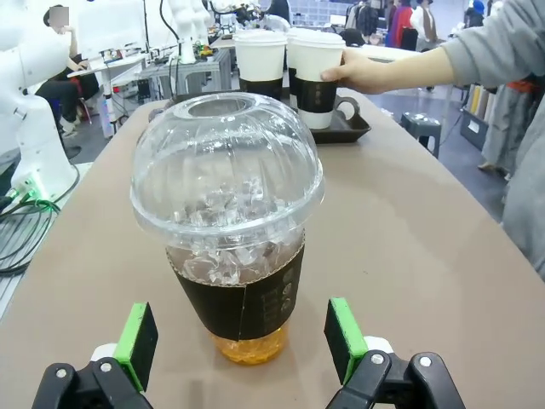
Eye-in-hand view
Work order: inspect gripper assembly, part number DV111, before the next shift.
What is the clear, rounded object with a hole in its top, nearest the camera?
A plastic dome lid

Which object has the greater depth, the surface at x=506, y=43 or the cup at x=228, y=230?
the surface at x=506, y=43

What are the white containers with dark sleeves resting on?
A dark tray

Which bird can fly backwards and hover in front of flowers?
The hummingbird

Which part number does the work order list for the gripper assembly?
The part number listed is DV111.

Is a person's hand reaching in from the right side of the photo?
Yes, it is.

